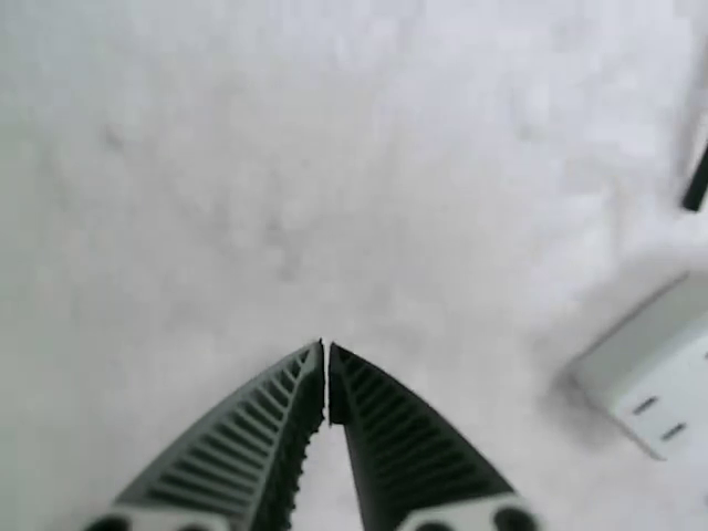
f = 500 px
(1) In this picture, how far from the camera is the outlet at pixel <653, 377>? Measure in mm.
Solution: ~127 millimetres
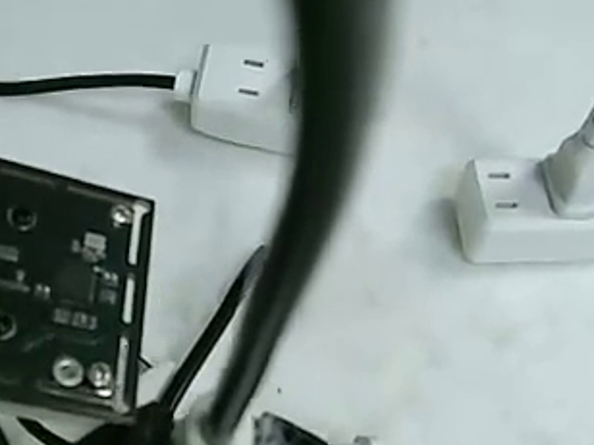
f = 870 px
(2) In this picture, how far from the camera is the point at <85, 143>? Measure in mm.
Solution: ~302 millimetres
